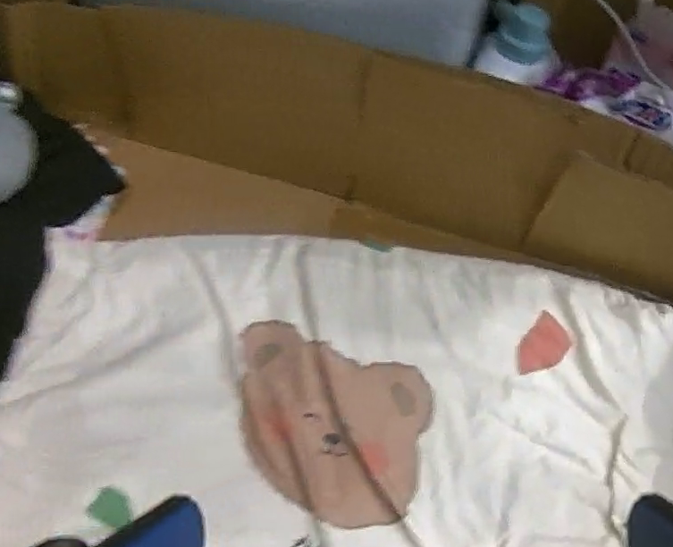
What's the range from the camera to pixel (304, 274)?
67.2cm
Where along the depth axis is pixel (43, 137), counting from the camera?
69.4cm
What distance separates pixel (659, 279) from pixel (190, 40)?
55.5cm
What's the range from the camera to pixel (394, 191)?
71.6cm
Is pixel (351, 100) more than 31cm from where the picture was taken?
yes
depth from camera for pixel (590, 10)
69.8cm
